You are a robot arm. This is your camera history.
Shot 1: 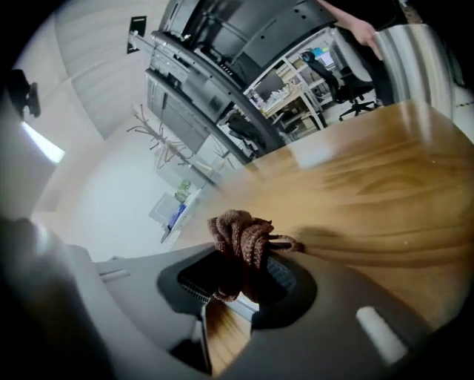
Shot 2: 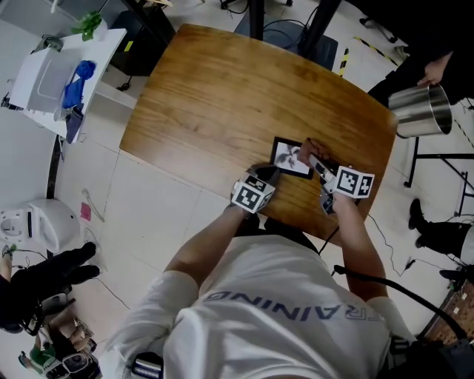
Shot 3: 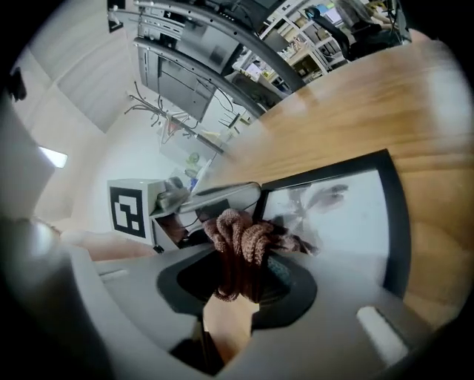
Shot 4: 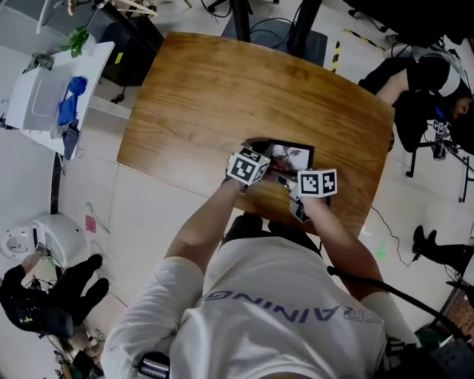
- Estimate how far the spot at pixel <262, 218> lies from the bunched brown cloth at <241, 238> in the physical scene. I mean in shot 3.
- 5.0 cm
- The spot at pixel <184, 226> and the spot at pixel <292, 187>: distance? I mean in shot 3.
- 12.8 cm
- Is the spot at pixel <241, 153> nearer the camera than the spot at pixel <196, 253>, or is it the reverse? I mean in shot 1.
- The spot at pixel <196, 253>
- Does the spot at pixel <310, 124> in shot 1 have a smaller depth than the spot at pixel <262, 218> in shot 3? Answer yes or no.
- No
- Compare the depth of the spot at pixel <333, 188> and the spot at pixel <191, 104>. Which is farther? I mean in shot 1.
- The spot at pixel <191, 104>
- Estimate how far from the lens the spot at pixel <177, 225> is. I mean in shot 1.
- 86.3 cm
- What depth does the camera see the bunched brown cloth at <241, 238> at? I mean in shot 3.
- 9.6 cm
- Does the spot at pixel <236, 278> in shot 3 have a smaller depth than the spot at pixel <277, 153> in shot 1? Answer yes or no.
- Yes
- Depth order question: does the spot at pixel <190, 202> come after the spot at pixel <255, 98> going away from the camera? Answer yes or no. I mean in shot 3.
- No
